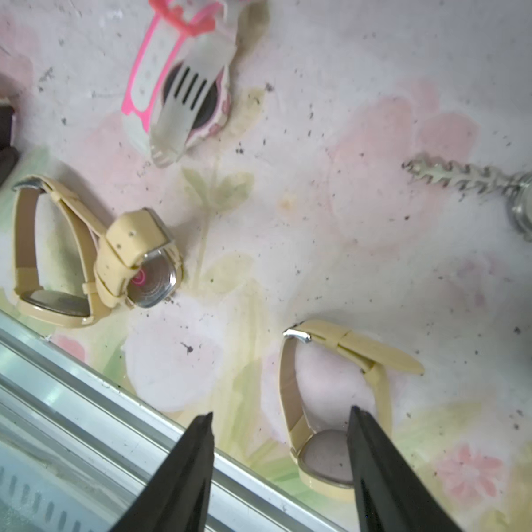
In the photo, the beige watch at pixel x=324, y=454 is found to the right of the gripper.
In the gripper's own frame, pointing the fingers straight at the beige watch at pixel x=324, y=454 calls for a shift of 21 millimeters to the right and 49 millimeters down.
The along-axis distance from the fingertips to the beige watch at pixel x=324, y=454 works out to 24 millimeters.
